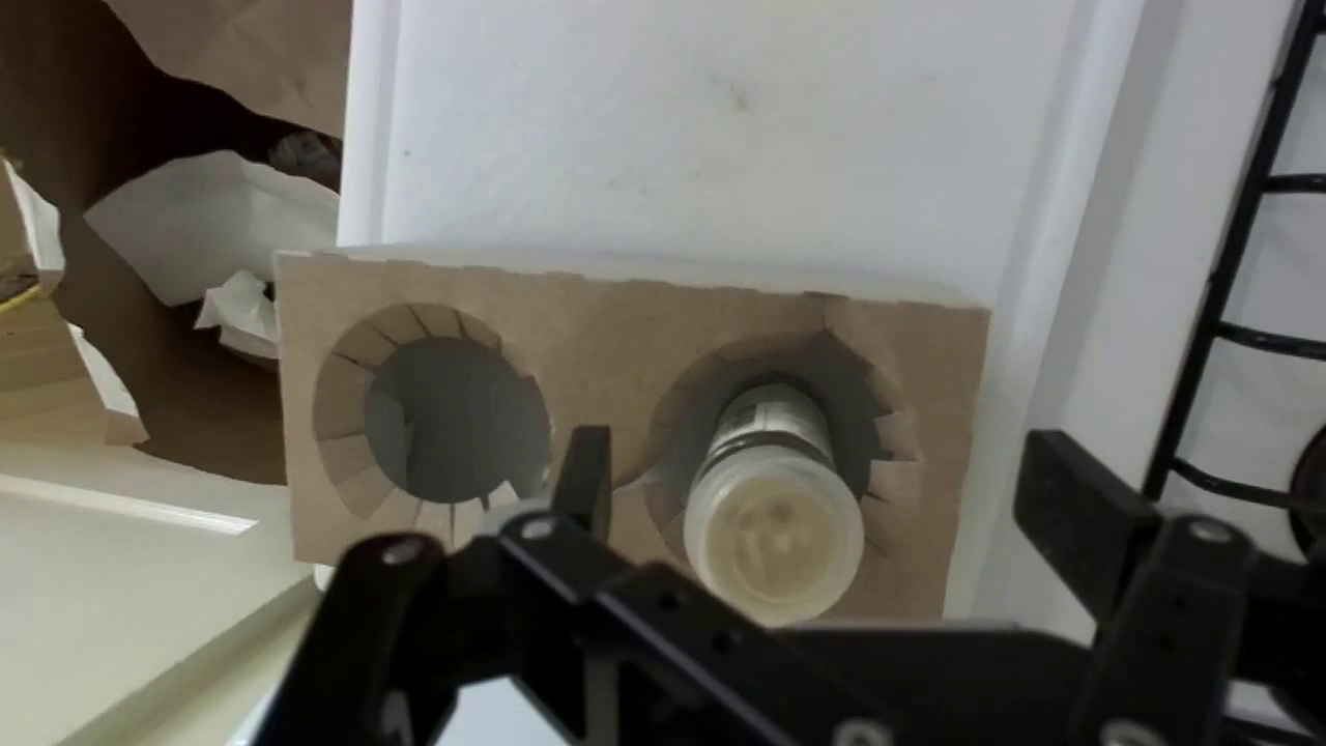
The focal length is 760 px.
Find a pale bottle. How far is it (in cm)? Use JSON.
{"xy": [773, 507], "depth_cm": 19.2}
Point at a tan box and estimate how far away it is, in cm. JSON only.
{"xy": [596, 363], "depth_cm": 22.9}
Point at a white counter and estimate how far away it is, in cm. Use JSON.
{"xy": [705, 134], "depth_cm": 28.5}
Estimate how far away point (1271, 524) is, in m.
0.336
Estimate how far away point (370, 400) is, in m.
0.253
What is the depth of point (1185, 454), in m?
0.328
